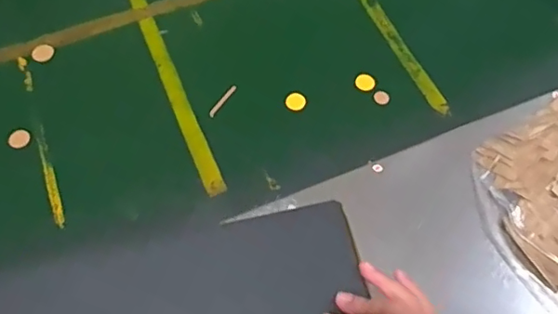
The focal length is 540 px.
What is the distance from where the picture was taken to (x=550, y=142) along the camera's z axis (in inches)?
27.77

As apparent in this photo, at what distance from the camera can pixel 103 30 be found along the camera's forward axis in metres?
0.883

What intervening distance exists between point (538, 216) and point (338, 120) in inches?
13.10

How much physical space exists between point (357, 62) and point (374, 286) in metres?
0.520

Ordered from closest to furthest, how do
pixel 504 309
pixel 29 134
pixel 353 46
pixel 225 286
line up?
pixel 225 286 → pixel 504 309 → pixel 29 134 → pixel 353 46

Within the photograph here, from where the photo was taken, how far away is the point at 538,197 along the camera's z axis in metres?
0.662

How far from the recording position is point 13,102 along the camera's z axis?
32.16 inches

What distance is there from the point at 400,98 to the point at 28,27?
2.055ft

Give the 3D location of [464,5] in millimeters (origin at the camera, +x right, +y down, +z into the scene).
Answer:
(323, -265, 941)

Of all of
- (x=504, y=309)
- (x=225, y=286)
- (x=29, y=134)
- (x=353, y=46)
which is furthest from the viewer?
(x=353, y=46)

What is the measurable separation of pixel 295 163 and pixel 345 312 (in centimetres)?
44.1

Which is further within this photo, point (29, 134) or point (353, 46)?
point (353, 46)

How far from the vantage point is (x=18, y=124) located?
31.49 inches

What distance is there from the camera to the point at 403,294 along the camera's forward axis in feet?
1.361

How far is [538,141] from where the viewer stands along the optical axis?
27.88 inches

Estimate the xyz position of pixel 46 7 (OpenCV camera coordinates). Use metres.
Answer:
(-0.395, -0.253, 0.916)

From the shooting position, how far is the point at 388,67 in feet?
2.805

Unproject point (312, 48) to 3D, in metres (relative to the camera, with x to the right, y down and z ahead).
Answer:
(0.056, -0.179, 0.894)

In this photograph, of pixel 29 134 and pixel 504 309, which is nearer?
pixel 504 309

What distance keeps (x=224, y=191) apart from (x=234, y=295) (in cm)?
24.4

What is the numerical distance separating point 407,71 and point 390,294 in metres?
0.510

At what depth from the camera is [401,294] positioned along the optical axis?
41.3 centimetres

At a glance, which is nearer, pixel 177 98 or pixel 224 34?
pixel 177 98
